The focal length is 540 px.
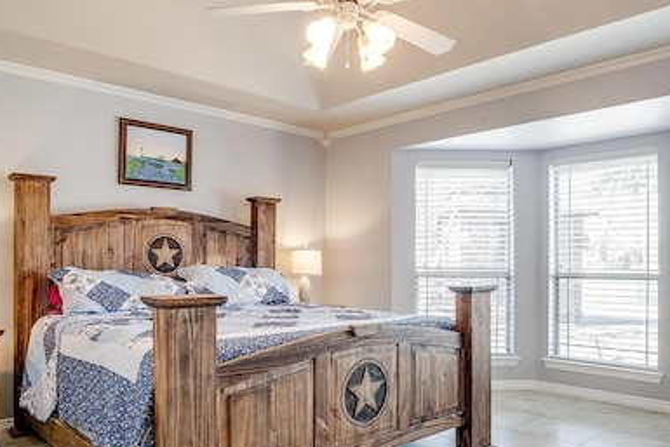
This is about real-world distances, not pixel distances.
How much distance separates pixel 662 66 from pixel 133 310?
149 inches

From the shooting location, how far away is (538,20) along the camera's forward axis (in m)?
3.38

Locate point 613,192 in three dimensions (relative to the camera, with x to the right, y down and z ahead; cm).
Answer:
(238, -26, 460)

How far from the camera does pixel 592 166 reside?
4746mm

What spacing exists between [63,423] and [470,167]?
3887mm

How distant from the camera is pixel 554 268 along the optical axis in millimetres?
4909

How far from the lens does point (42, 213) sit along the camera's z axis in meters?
3.84

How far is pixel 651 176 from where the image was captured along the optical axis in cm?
438

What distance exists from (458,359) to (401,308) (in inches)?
72.2

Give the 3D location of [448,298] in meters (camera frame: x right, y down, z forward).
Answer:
(1.08, 0.72, 5.08)

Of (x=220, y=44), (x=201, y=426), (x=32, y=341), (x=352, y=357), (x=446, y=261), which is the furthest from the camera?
(x=446, y=261)

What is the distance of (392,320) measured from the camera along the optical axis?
9.99ft

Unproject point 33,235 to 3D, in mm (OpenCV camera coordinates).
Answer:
(-2053, 95, 3789)

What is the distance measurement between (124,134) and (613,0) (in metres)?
3.48

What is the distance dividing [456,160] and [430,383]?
2.65 metres

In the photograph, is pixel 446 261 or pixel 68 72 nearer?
pixel 68 72

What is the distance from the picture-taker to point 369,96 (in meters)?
4.59

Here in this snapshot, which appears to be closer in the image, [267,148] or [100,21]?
[100,21]

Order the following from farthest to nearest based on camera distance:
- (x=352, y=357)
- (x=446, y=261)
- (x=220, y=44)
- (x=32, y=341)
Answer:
(x=446, y=261) > (x=220, y=44) > (x=32, y=341) > (x=352, y=357)

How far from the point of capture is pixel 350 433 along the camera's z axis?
2618mm

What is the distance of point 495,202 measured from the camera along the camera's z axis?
5.11 meters

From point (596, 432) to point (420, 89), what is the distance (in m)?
2.85
